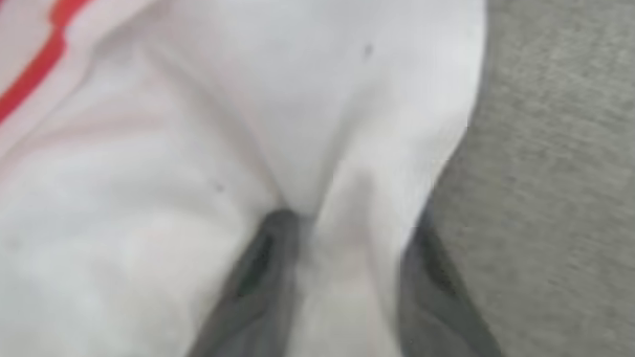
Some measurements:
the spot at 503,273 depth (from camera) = 10 cm.
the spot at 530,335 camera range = 10 cm.
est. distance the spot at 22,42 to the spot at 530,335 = 11 cm.
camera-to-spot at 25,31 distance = 9 cm.
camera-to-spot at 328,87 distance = 8 cm.
